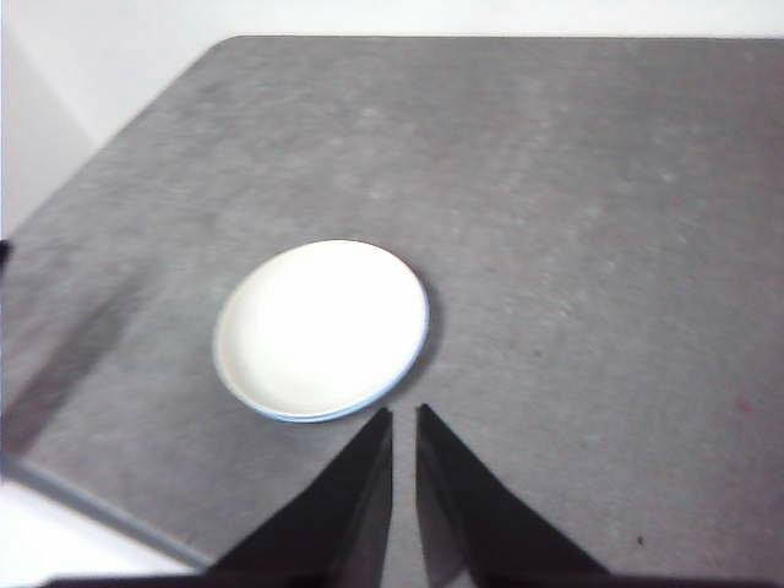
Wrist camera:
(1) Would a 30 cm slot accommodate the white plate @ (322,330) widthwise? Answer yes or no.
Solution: yes
